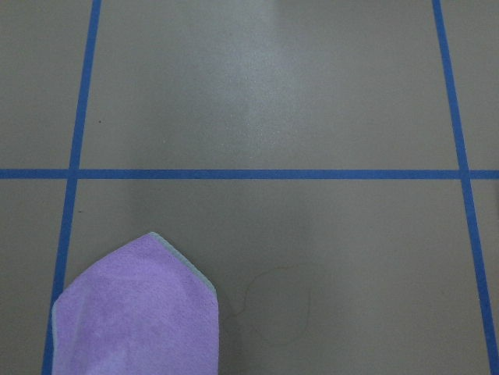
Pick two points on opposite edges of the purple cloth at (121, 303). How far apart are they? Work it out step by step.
Physical size ≈ 14.3 cm
Opposite edges: (55, 303), (217, 303)
Size in pixels = 217 - 55 = 162 px
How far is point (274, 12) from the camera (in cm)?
41.7
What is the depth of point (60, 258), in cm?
34.0
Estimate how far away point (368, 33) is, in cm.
41.4
